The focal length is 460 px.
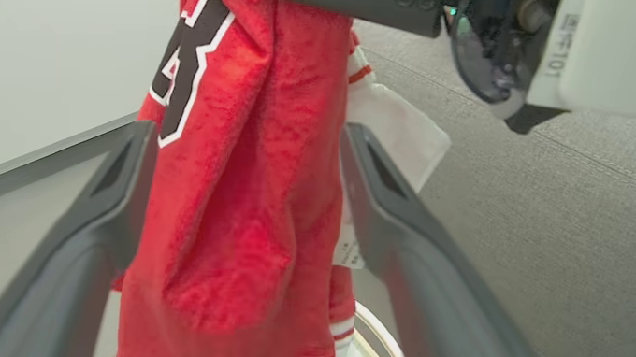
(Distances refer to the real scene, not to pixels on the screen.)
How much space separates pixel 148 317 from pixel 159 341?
0.034 ft

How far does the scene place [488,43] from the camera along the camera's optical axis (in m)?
0.131

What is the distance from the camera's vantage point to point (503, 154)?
47.0 centimetres

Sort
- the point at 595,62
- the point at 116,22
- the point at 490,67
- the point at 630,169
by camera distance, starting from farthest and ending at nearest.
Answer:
the point at 116,22 → the point at 630,169 → the point at 490,67 → the point at 595,62

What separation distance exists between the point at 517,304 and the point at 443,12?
1.471 feet

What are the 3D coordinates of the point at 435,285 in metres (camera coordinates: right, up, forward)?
(0.017, -0.016, 0.076)

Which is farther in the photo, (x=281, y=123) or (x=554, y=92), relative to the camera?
(x=281, y=123)

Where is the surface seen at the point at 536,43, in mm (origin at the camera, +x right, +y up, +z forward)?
(55, 35, 123)

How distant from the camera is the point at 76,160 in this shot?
0.852 metres

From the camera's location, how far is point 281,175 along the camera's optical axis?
0.525ft

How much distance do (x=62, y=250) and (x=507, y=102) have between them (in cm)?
12.0

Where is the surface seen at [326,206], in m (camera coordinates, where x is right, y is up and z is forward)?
(0.003, -0.010, 0.180)

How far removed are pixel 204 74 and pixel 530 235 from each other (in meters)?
0.406

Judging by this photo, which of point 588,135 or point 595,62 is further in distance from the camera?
point 588,135

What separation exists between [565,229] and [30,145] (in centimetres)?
78.8

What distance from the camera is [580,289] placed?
46.3cm

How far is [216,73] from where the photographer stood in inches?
5.86

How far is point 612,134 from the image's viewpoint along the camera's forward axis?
1.435 ft

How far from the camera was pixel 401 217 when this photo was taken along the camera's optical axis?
0.085 metres

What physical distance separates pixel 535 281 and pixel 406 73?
0.242 metres

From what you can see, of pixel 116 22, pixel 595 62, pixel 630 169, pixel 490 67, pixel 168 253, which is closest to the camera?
pixel 595 62

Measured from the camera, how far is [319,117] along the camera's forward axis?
0.518ft
